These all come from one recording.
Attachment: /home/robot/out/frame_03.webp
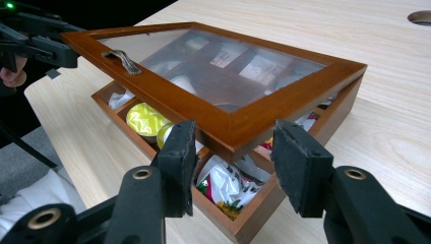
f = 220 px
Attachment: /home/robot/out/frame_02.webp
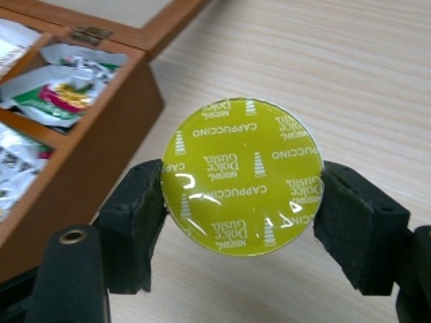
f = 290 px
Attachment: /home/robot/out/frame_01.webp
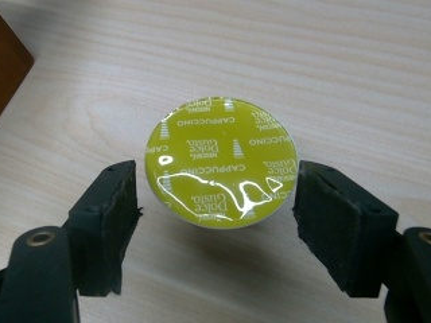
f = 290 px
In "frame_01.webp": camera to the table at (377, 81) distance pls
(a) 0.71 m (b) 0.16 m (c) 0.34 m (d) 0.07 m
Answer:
(b) 0.16 m
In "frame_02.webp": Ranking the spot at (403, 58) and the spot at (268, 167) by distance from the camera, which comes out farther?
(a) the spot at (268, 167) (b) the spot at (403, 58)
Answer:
(b) the spot at (403, 58)
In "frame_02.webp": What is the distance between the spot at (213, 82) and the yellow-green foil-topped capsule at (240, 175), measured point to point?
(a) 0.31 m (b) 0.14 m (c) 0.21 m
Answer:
(b) 0.14 m
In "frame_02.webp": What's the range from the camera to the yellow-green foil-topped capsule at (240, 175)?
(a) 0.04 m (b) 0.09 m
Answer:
(b) 0.09 m
